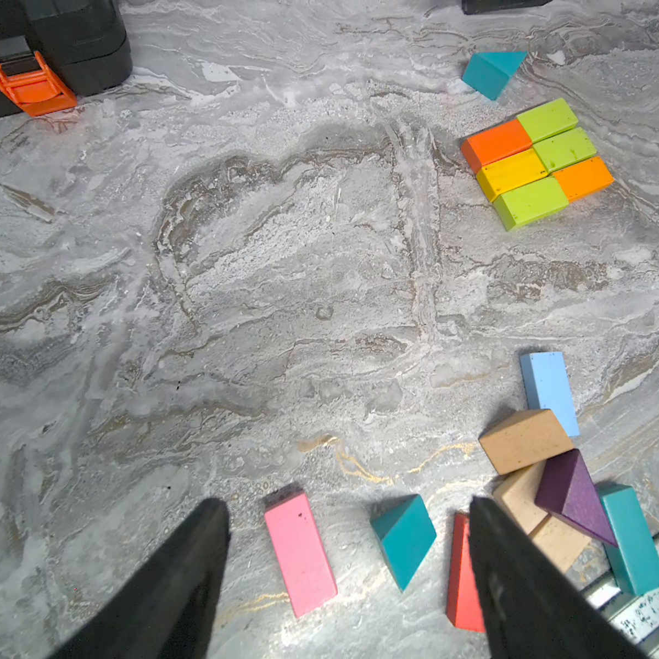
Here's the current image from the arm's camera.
Input: Quick one: depth of the pink block? Tell me briefly.
Output: Somewhere near 23.6 centimetres.
Input: Determine whether the pink block is narrower than 7 centimetres.
Output: Yes.
Input: How far does the camera sit from the teal triangle? Answer in a sentence.
Output: That's 35.2 centimetres.
Input: How far does the camera sit from the six-block panel? Tell me briefly.
Output: Somewhere near 33.7 centimetres.
